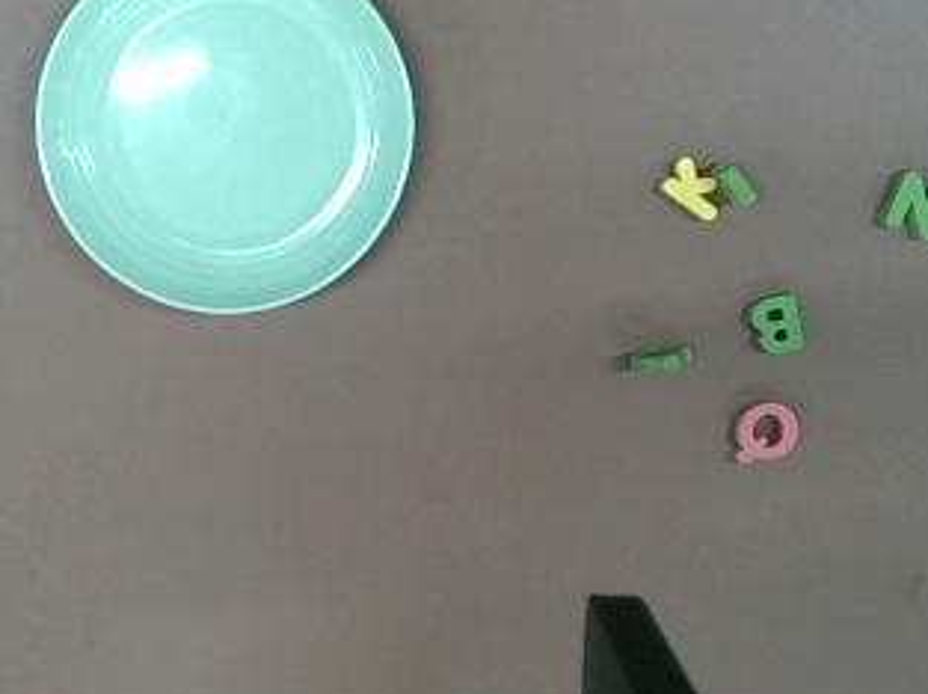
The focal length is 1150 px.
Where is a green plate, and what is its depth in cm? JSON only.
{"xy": [226, 96], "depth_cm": 62.4}
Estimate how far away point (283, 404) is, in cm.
64.9
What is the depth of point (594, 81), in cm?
62.4
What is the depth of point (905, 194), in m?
0.619
